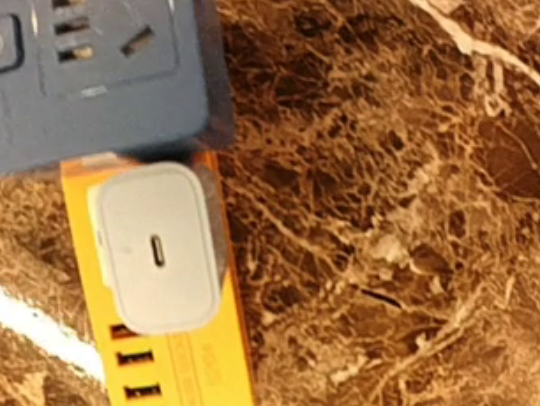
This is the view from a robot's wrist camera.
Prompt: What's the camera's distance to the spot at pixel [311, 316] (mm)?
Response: Approximately 224 mm.

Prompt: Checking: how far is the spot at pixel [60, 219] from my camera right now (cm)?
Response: Approximately 22.0 cm.

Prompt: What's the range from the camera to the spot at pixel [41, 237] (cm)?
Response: Approximately 22.0 cm.

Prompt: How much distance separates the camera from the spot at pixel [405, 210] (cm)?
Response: Approximately 22.2 cm.

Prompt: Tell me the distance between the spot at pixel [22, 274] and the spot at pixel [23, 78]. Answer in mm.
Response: Approximately 118 mm.

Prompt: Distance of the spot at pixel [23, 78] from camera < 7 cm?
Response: Nope.

